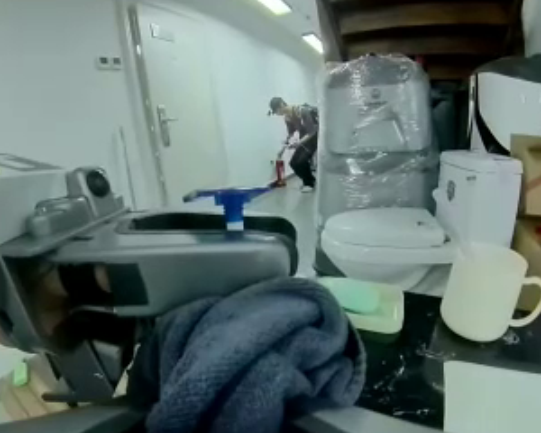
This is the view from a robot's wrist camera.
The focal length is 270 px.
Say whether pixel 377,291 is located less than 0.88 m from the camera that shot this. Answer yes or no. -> Yes
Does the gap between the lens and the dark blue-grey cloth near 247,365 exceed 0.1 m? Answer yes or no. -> No
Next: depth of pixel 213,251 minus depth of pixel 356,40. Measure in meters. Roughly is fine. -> -1.8 m
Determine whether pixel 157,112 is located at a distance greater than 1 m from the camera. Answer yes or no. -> Yes
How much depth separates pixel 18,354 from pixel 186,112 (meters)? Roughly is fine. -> 1.2 m
